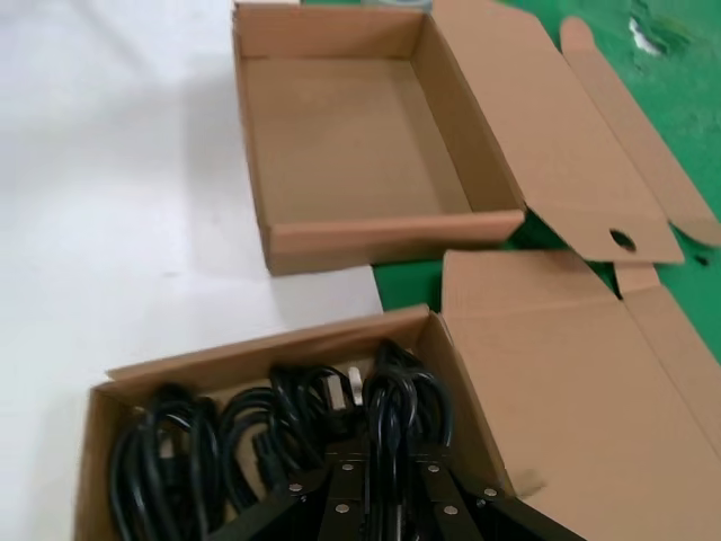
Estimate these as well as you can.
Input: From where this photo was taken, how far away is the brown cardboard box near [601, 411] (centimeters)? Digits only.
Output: 26.8
